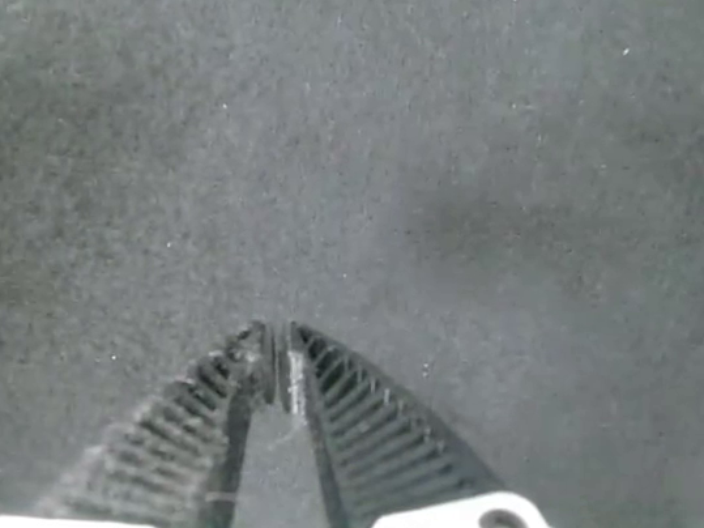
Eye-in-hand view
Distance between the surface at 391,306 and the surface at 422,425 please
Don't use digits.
nine centimetres
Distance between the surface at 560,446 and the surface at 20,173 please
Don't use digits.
nineteen centimetres
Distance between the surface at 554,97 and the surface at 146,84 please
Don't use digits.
eleven centimetres
